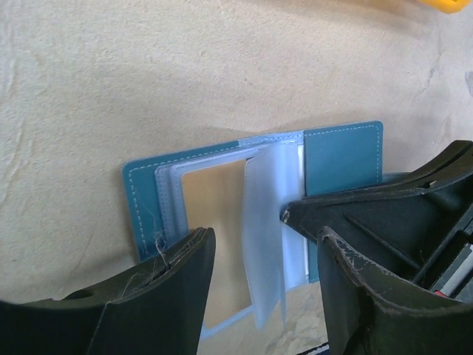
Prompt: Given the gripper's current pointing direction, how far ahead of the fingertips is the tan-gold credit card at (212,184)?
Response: 28 millimeters.

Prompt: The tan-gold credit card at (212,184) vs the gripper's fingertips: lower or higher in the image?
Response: Higher.

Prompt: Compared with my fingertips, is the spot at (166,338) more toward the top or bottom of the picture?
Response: Bottom.

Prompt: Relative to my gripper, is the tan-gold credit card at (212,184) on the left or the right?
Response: Left.

